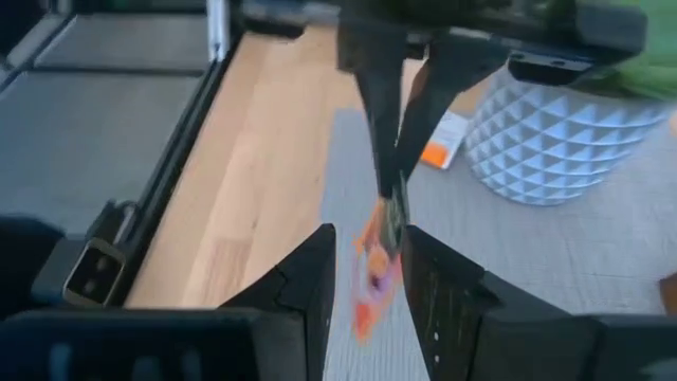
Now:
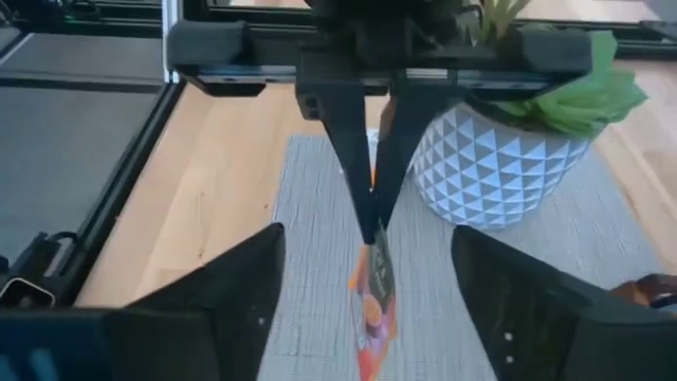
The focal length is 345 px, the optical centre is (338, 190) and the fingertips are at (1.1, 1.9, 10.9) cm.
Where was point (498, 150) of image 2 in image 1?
[567, 118]
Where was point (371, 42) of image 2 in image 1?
out of view
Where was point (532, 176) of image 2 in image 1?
[603, 145]
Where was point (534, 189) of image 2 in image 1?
[604, 160]
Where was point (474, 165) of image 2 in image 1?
[538, 135]
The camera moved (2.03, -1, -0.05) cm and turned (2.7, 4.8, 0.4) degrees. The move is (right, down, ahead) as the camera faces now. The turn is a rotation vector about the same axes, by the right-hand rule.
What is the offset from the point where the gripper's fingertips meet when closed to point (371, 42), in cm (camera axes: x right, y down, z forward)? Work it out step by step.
Match in image 1: out of view, so can't triangulate
Depth ≈ 14.3 cm
Right of the camera = (x - centre x) * depth / focal length = (371 - 338) * 14.3 / 345 = 1.4 cm
Down from the camera = (y - centre y) * depth / focal length = (42 - 190) * 14.3 / 345 = -6.1 cm
From the fingertips = (right, down, depth) - fingertips = (1.4, -6.1, 14.3) - (1.1, 1.9, 10.9) = (0.3, -8.0, 3.4) cm
Between the fingers? no
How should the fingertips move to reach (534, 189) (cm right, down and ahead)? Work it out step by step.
Match in image 1: (604, 160)
Lens distortion: small
With the camera's turn undone = (604, 160) rotated by (-2.7, -4.8, -0.4) degrees = (560, 176)
Parallax in x = 560 - 534 = 26 px
Pixels from centre = 560 - 338 = 222 px
Depth = (focal length * move right - pixels from centre * move ahead) / parallax = (345 * 2.03 - 222 * (-0.05)) / 26 = (700.35 - (-11.1)) / 26 = 711.45 / 26 = 27.4 cm
Right of the camera ≈ 15.8 cm
Down from the camera ≈ 0.0 cm
From the fingertips = (right, down, depth) - fingertips = (15.8, 0.0, 27.4) - (1.1, 1.9, 10.9) = (14.7, -1.9, 16.5) cm
Between the fingers? no
